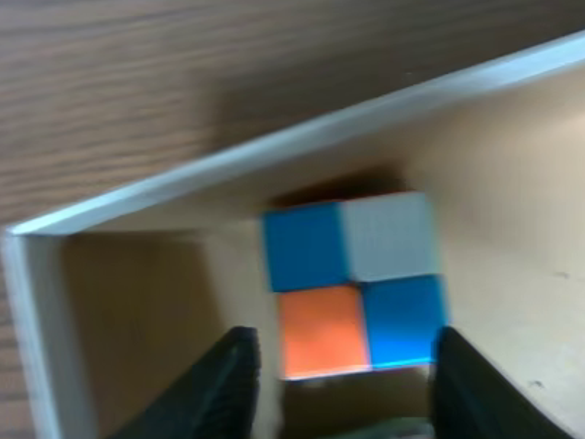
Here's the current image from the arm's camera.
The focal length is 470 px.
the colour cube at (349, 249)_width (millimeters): 46
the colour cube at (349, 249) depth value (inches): 5
